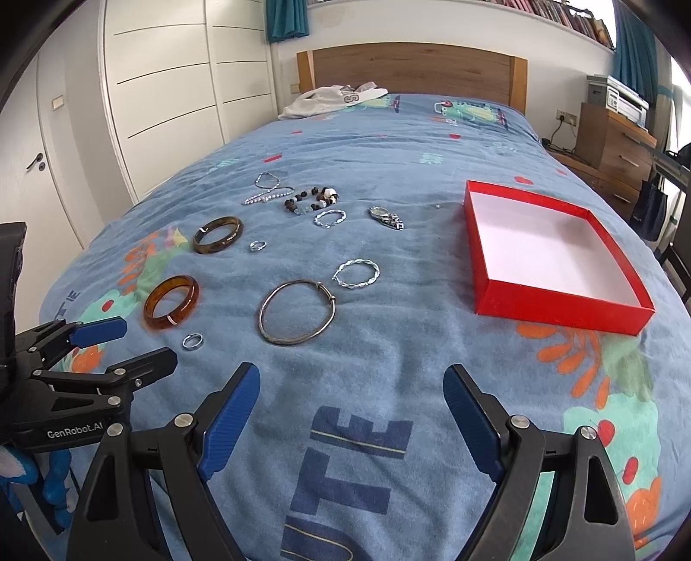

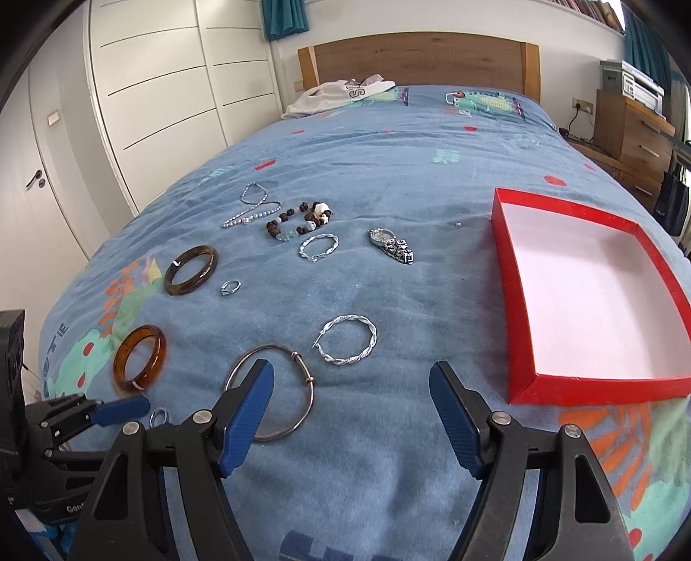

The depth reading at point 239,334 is 19 centimeters.
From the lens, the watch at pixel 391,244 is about 23 centimeters away.
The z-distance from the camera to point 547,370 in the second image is 13 centimeters.
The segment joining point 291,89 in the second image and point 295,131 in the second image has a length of 129 centimeters.
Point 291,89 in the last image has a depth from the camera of 155 centimeters.
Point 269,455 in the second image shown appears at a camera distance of 13 centimeters.
